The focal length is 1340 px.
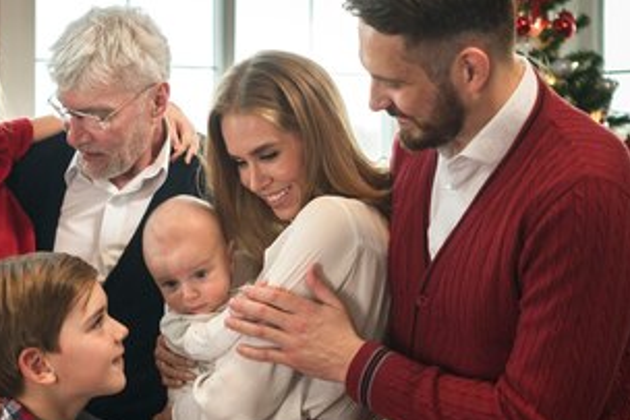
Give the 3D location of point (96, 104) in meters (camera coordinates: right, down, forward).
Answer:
(-0.37, -0.18, 2.26)

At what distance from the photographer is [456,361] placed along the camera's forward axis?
193cm

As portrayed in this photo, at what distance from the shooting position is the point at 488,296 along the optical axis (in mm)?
1878

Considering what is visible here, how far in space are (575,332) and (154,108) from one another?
2.97 ft

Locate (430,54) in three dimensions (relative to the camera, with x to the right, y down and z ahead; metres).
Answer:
(0.16, -0.21, 1.87)

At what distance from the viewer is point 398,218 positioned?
2.07 metres

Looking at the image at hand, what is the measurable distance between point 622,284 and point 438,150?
0.35 m

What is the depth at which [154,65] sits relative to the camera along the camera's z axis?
2.30 metres

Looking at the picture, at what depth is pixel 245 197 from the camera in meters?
2.15

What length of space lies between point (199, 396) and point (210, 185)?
0.36 meters

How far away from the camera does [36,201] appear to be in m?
2.42

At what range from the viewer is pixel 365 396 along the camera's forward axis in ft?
6.20

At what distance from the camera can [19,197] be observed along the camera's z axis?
95.1 inches

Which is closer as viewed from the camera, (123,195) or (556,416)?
(556,416)

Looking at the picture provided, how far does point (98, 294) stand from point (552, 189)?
0.67 m

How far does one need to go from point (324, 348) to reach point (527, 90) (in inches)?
18.3

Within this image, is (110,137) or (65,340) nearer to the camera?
(65,340)

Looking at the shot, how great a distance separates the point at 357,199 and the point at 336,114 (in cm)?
14

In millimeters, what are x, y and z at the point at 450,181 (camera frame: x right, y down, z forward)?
(197, -42, 1976)

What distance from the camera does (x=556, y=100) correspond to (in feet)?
6.44
